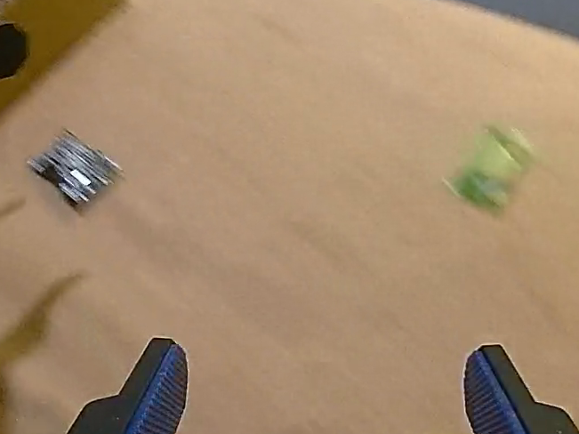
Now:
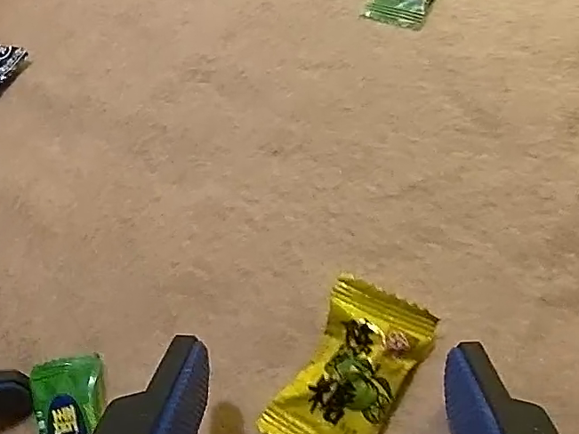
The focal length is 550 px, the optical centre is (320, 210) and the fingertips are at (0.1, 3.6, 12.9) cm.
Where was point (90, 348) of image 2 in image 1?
out of view
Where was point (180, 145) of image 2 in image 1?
[285, 303]
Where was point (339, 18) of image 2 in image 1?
[428, 189]
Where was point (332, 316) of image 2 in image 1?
out of view
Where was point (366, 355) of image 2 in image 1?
out of view
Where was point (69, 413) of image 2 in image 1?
out of view
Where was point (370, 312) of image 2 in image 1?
out of view
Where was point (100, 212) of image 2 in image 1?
[211, 359]
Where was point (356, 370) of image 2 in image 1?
out of view
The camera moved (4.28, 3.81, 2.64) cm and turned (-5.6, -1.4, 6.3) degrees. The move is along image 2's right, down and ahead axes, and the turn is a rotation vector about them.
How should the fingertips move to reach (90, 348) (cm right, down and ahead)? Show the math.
In image 1: out of view, so can't triangulate
Estimated depth ≈ 14.8 cm
Right of the camera ≈ -6.8 cm
Down from the camera ≈ 4.1 cm
Offset = (right, down, depth) - fingertips = (-6.8, 4.1, 14.8) - (0.1, 3.6, 12.9) = (-6.9, 0.5, 1.9) cm
If I closed now, would that point be between the fingertips? no
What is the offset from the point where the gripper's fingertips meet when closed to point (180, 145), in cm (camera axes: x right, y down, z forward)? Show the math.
In image 1: (285, 303)
Lens distortion: small
Corrected for the turn = (285, 303) rotated by (5.6, 1.4, -6.3) degrees = (306, 251)
Disparity in x = 306 - 180 = 126 px
Pixels from centre = 306 - 320 = -14 px
Depth = (focal length · move right - pixels from centre · move ahead) / disparity = (550 · 4.28 - (-14) · 2.64) / 126 = (2354 - (-36.96)) / 126 = 2390.96 / 126 = 19.0 cm
Right of the camera ≈ -5.0 cm
Down from the camera ≈ -2.3 cm
Offset = (right, down, depth) - fingertips = (-5.0, -2.3, 19.0) - (0.1, 3.6, 12.9) = (-5.1, -5.9, 6.1) cm
If I closed now, would that point be between the fingertips? no
